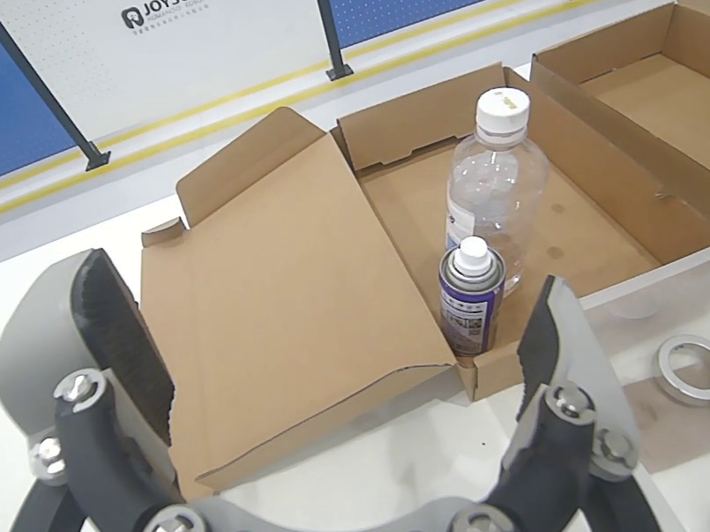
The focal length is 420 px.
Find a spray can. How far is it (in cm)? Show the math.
Location: (469, 296)
Opposite edges: (440, 291), (501, 302)
Apparent size = sqrt((501 - 440)**2 + (302 - 291)**2) = 62 px
True size ~ 4.2 cm
Depth = focal length * true size / apparent size = 420 * 4.2 / 62 = 28.5 cm
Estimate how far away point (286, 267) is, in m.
0.40
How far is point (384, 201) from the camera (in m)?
0.48
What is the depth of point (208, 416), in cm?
35.5
